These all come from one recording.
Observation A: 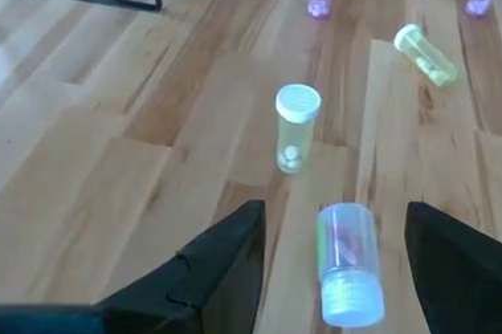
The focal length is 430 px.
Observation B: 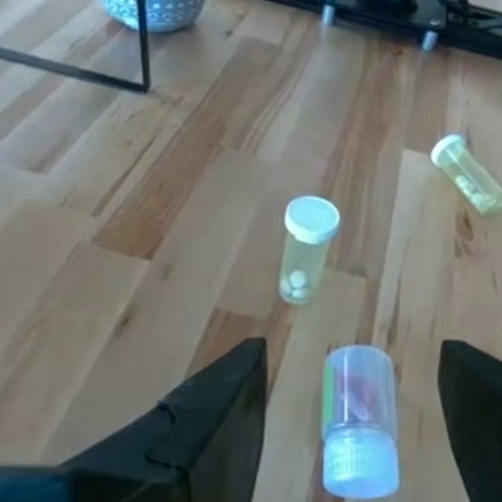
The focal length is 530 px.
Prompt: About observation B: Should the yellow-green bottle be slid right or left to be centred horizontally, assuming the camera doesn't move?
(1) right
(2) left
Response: 2

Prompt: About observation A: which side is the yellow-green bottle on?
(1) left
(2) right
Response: 2

